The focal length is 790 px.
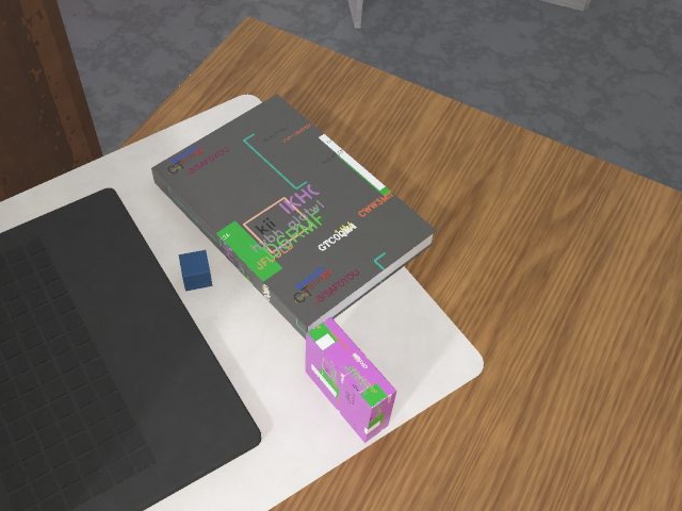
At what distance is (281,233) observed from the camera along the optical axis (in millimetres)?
759

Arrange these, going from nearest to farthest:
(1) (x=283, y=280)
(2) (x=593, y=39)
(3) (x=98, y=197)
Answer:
1. (1) (x=283, y=280)
2. (3) (x=98, y=197)
3. (2) (x=593, y=39)

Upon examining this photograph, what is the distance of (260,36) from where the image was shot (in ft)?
3.13

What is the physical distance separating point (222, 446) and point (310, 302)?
15.1cm

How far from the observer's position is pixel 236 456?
650 mm

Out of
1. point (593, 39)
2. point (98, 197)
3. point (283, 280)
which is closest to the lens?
point (283, 280)

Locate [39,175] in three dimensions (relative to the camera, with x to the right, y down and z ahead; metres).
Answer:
(-0.510, -0.136, 1.318)

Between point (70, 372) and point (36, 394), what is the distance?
0.03 m

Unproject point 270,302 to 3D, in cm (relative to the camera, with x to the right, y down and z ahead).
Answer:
(-6.7, 4.5, 74.2)

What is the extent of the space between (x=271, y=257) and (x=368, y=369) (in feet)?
0.56

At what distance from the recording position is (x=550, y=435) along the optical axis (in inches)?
26.87

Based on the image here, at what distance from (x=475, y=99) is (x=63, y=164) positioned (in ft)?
3.05

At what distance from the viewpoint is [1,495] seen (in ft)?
2.02

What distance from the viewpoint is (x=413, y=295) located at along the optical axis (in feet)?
2.48

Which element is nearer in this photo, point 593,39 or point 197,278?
point 197,278

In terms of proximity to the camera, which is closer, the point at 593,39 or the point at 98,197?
the point at 98,197

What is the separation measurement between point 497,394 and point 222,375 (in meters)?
0.24

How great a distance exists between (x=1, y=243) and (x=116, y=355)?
17.5cm

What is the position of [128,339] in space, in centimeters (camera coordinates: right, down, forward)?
(-19.0, 7.5, 70.0)

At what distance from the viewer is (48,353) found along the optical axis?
686 mm

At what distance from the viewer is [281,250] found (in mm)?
748

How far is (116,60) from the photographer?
1.83m
